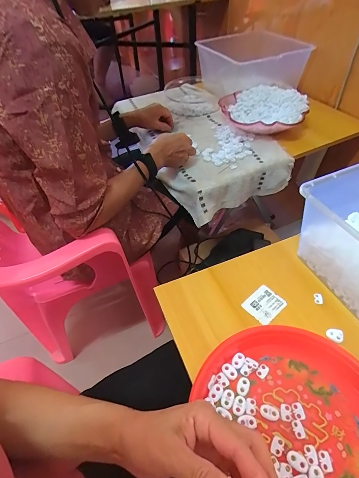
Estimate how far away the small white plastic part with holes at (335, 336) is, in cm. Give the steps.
Edge pixels: (325, 335), (343, 335)
Real span ≈ 2.7 cm
Span in pixels = 343 − 325 = 18 px
Focal length ≈ 280 px
Distance from the camera = focal length × real span / span in pixels = 280 × 2.7 / 18 = 42.0 cm
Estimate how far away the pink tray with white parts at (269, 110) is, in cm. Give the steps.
Edge pixels: (229, 120), (307, 98)
Real span ≈ 23.8 cm
Span in pixels = √((307 − 229)² + (120 − 98)²) = 81 px
Distance from the camera = focal length × real span / span in pixels = 280 × 23.8 / 81 = 82.3 cm
